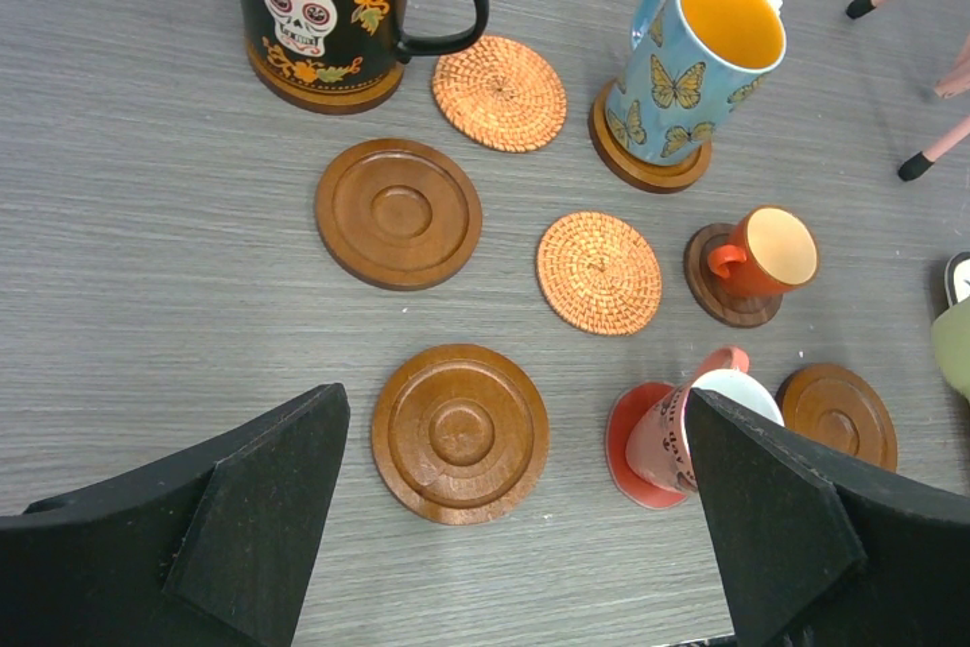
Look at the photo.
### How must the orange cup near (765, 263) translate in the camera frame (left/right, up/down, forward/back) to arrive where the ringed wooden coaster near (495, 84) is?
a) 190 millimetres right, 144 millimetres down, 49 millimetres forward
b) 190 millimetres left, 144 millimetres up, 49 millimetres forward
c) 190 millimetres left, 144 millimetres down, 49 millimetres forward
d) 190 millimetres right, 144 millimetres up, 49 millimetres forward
b

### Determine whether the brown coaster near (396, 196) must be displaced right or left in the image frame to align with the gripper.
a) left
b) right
b

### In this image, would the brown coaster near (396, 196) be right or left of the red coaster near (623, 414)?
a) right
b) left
b

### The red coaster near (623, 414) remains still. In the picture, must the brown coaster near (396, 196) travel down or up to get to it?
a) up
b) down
b

